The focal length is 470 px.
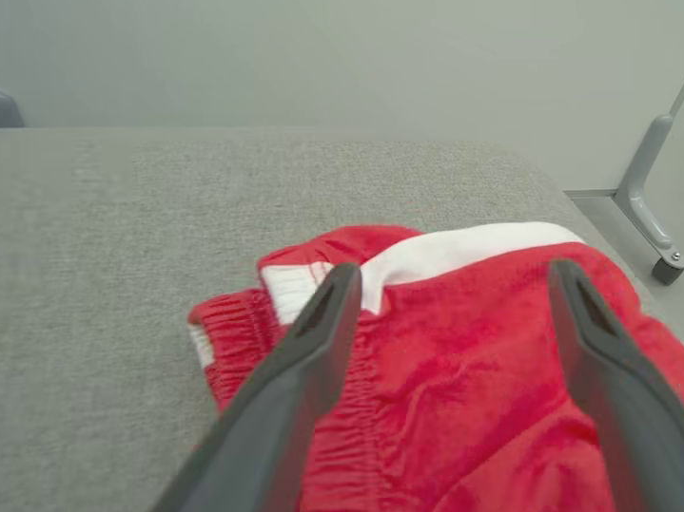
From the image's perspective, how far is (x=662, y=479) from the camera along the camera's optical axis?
5.6cm

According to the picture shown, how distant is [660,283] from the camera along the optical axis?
2.576 feet

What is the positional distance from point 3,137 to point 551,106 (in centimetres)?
65.2

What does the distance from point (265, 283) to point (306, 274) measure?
0.012 m

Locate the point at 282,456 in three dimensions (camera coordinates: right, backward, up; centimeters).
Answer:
(-0.8, -7.1, -2.9)

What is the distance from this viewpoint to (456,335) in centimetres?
14.9

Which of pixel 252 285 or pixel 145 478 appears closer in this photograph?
pixel 145 478

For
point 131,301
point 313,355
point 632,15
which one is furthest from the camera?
point 632,15

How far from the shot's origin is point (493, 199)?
0.960ft

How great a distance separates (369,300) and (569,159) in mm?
733

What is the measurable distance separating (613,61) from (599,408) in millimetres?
732

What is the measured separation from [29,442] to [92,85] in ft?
1.782

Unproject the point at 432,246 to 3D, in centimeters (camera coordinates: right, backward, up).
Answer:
(3.1, -16.2, 0.3)

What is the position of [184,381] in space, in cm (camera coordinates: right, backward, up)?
(-5.5, -18.3, -4.5)

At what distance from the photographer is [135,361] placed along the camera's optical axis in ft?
0.617

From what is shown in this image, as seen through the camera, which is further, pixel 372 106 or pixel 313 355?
pixel 372 106

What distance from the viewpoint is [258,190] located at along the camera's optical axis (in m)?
0.273

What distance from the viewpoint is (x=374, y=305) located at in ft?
0.473

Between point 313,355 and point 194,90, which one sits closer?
point 313,355

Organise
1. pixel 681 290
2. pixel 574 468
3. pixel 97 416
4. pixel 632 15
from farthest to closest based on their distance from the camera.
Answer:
pixel 681 290
pixel 632 15
pixel 97 416
pixel 574 468

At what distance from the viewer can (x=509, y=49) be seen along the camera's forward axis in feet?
1.982

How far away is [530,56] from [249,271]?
0.571 metres

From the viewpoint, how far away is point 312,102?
25.14 inches
